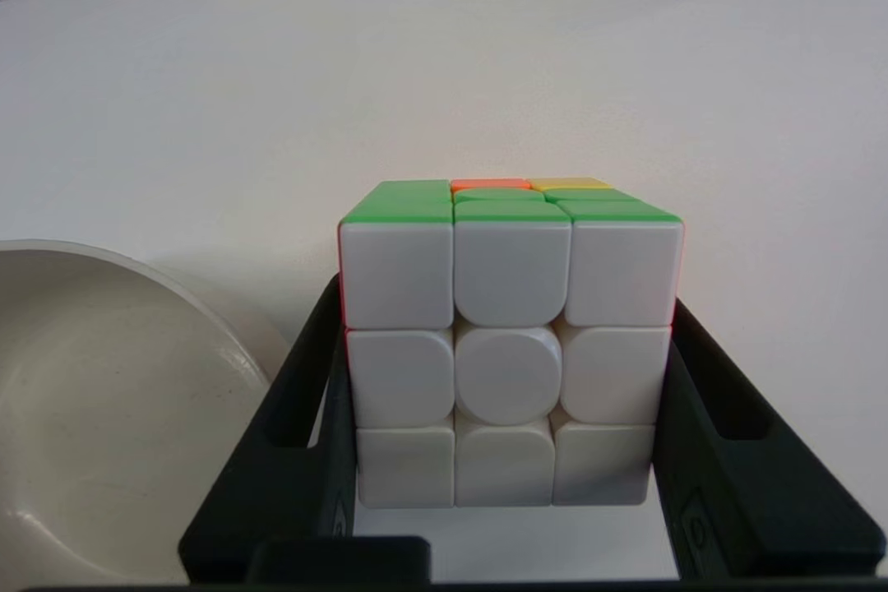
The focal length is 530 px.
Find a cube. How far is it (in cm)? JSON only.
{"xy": [504, 361], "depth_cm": 9.9}
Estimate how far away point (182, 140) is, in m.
0.177
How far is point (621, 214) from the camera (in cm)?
9.5
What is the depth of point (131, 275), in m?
0.150
